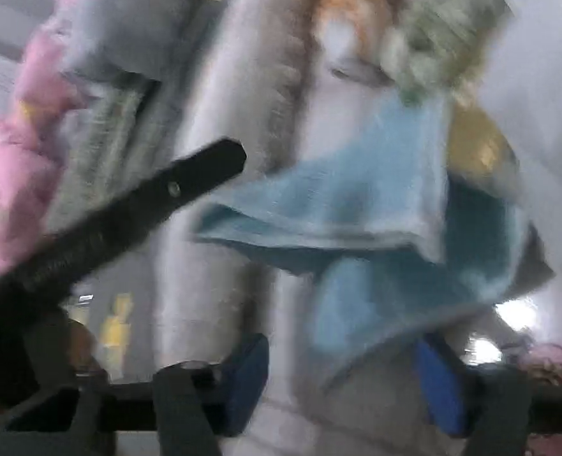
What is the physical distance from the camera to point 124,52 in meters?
0.633

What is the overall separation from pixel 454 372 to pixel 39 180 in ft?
3.875

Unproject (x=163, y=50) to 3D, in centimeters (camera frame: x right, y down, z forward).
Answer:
(-17.6, -25.6, 64.6)

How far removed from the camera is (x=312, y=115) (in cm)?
34.8

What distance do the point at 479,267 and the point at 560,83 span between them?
0.114 m

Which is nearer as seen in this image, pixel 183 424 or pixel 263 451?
pixel 183 424

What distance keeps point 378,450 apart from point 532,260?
0.119m

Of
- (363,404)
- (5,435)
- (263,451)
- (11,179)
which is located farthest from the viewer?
(11,179)

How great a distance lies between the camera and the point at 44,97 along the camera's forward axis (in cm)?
113.1

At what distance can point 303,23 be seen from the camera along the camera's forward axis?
38.9 cm

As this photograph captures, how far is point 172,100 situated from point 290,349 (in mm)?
358

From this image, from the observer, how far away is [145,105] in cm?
69.7

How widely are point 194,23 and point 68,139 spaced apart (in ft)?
2.162

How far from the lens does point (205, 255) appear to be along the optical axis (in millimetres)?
326

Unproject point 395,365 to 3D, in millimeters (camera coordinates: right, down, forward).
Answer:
(56, 68, 223)

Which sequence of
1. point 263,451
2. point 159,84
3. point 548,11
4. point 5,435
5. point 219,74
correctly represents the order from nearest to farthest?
point 5,435
point 548,11
point 263,451
point 219,74
point 159,84

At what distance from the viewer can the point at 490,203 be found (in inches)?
7.46

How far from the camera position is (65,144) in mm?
1138

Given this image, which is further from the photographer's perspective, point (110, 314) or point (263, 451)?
point (110, 314)

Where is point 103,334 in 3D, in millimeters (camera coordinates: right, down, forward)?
(-181, 105, 449)

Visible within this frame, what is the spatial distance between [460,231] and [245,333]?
7.24 inches

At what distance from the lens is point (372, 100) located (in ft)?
0.984

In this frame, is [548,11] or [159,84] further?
[159,84]
